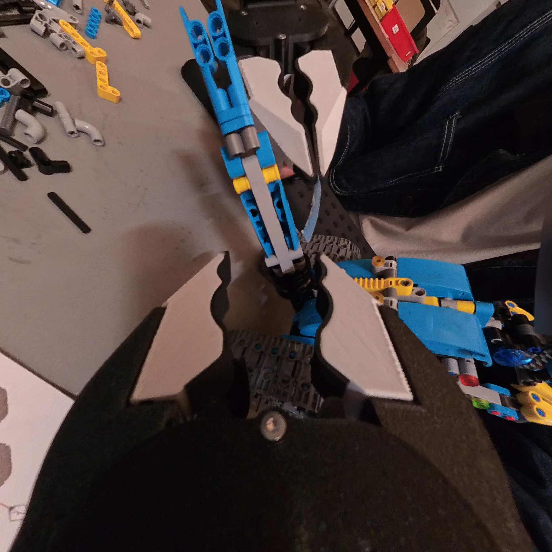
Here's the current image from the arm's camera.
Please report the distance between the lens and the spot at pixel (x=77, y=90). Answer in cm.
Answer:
19
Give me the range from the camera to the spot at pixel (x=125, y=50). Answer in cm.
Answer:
23
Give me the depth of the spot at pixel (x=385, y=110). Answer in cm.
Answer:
37
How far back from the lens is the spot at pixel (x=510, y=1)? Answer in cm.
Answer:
27
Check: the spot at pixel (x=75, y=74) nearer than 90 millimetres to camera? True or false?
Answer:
False.
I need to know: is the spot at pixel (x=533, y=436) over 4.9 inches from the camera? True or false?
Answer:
True.
